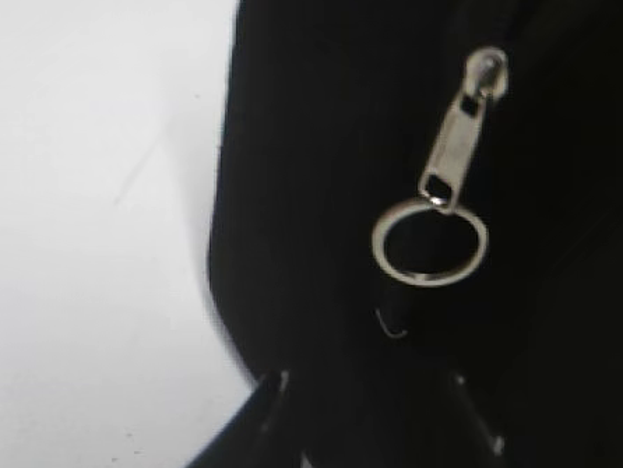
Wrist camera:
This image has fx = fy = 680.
How much distance separates the camera from pixel <106, 454>?
[A] 21.7 centimetres
[B] 39.0 centimetres
[C] 125.7 centimetres
[D] 70.0 centimetres
=> A
Given pixel <81, 118> and pixel <21, 9>, return the one closer to the camera.
[A] pixel <81, 118>
[B] pixel <21, 9>
=> A
Which is nearest the camera out of pixel <64, 232> and pixel <220, 419>?
[A] pixel <220, 419>
[B] pixel <64, 232>
=> A
Guess how far pixel <200, 227> is from the lens.
[A] 9.1 centimetres
[B] 28.0 centimetres
[C] 16.0 centimetres
[D] 49.2 centimetres
=> B
how far pixel <200, 227> from pixel <21, 9>
[A] 8.6 centimetres
[B] 2.1 centimetres
[C] 17.6 centimetres
[D] 4.2 centimetres
=> C
Let me know the depth of pixel <213, 389>.
[A] 109.9 centimetres
[B] 23.2 centimetres
[C] 10.7 centimetres
[D] 50.5 centimetres
=> B
Determine the distance from pixel <106, 454> to pixel <220, 419>.
[A] 5.1 centimetres
[B] 3.5 centimetres
[C] 10.7 centimetres
[D] 7.4 centimetres
=> B
